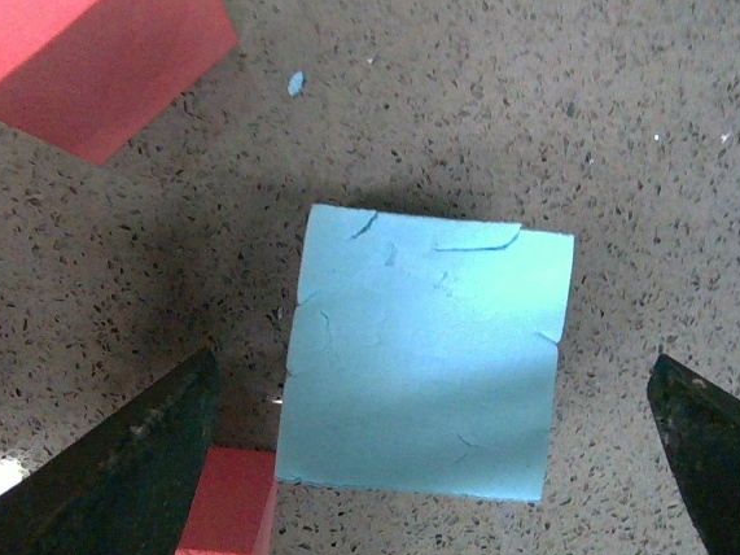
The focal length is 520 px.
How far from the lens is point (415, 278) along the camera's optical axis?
4.36 inches

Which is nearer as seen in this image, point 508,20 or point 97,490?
point 97,490

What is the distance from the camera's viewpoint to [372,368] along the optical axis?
0.110 meters

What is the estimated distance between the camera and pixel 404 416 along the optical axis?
11.1cm

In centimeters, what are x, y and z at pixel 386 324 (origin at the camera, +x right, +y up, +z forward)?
(0.4, -1.0, 11.0)

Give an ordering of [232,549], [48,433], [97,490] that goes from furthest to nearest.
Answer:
[48,433] > [232,549] > [97,490]

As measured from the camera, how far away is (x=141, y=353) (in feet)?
0.533

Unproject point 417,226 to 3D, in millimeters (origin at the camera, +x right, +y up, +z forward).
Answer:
(10, 11, 111)

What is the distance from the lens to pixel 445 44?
169 mm

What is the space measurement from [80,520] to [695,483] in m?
0.093

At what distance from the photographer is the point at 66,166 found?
0.526 ft

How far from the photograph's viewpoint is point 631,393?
0.579 feet

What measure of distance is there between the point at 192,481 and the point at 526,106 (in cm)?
14.9

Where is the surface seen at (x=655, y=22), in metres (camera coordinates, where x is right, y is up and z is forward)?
(0.099, 0.088, 0.176)

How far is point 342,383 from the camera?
0.361 ft

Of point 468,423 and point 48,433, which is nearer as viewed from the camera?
point 468,423

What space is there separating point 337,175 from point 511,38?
7.5 centimetres

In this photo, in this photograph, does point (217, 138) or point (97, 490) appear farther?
point (217, 138)

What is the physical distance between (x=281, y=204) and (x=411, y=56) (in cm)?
6.4

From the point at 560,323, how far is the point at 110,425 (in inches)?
3.46

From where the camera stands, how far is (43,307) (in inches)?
6.30

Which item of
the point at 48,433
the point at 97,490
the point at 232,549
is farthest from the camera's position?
the point at 48,433

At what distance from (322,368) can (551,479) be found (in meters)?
0.109
